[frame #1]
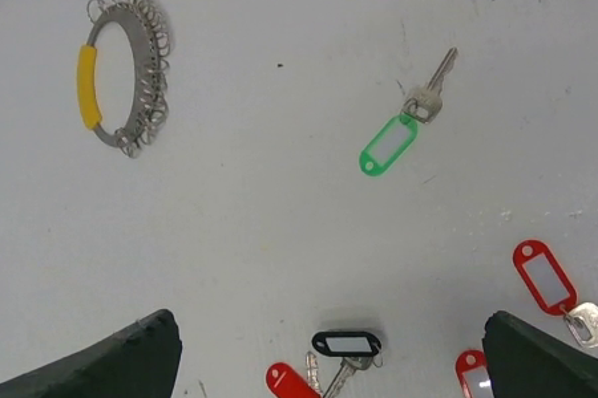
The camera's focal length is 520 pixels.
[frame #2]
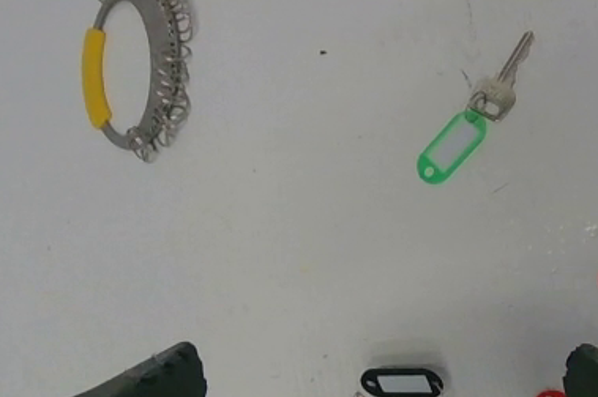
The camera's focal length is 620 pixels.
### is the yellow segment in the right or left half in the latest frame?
left

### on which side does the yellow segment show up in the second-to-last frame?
left

